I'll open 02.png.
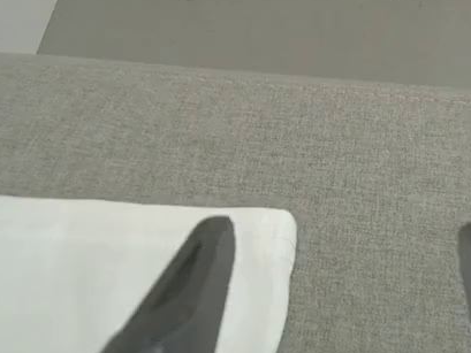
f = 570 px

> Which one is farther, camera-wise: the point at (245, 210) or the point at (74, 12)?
point at (74, 12)
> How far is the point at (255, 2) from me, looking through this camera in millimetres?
691
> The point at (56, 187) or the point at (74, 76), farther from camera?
point at (74, 76)
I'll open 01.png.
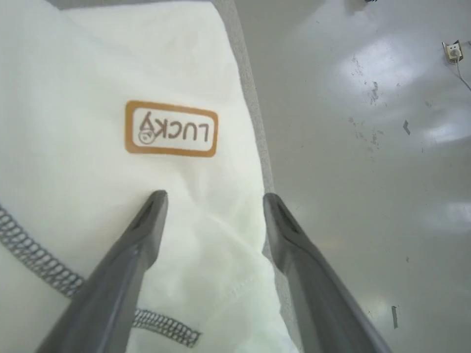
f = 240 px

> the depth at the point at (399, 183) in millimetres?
904
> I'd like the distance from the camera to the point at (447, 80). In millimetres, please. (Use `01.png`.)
1244
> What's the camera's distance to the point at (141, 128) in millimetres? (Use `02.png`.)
227
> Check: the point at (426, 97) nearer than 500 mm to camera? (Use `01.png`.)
no
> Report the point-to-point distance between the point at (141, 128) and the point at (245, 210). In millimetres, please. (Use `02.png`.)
60
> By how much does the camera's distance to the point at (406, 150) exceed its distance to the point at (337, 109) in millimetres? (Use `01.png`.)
154
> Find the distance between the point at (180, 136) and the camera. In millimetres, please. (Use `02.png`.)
222
